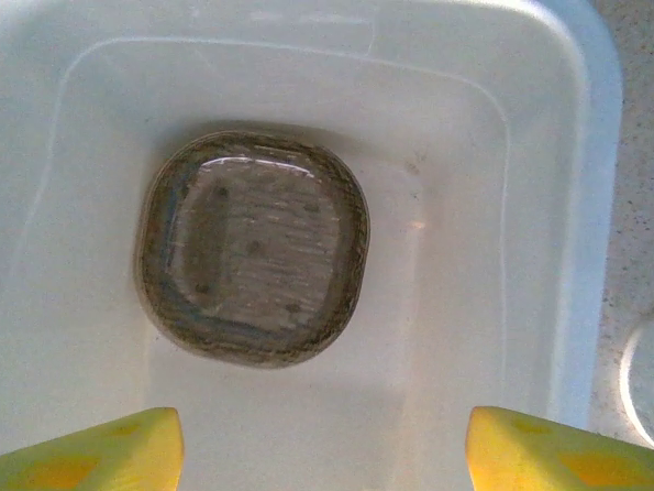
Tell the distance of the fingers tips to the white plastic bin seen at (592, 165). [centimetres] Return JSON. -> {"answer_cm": 13.6}
